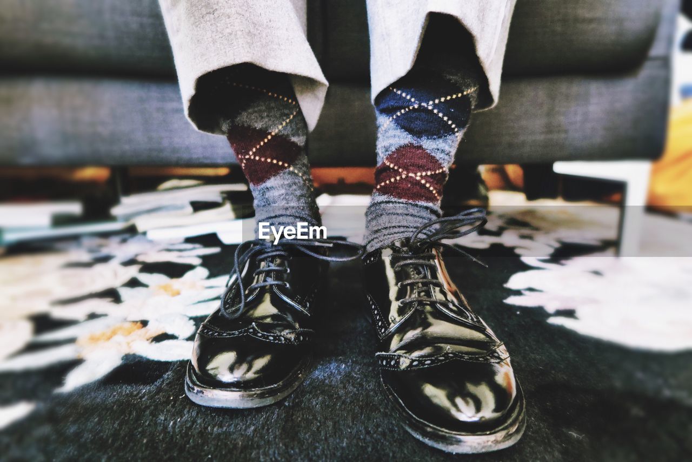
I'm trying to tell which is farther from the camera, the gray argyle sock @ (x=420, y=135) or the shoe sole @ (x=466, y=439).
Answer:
The gray argyle sock.
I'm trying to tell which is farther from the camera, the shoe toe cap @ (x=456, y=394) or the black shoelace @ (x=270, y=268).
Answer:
The black shoelace.
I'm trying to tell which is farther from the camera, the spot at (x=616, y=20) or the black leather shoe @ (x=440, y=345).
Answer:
The spot at (x=616, y=20).
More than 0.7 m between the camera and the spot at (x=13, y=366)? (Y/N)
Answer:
N.
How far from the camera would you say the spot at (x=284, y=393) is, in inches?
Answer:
14.1 in.
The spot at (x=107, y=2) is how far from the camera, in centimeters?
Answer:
66.1 cm.
